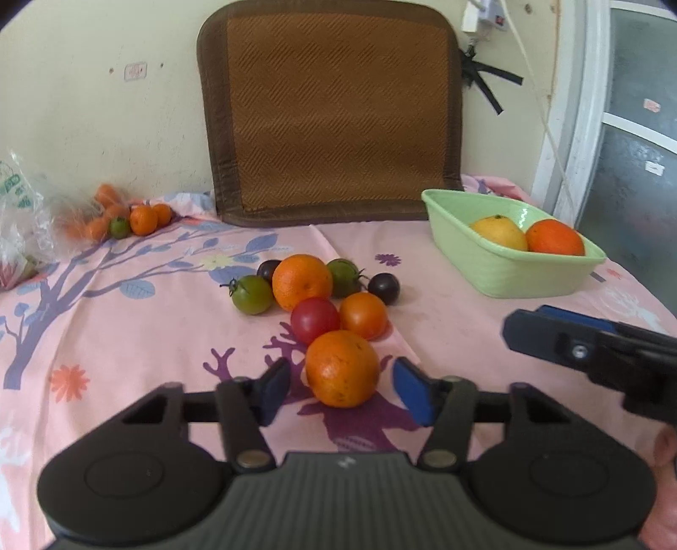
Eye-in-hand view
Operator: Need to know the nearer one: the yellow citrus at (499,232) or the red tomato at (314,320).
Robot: the red tomato
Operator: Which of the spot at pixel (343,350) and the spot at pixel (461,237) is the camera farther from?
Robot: the spot at pixel (461,237)
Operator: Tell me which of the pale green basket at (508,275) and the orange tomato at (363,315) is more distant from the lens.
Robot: the pale green basket
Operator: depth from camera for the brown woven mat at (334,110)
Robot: around 37.8cm
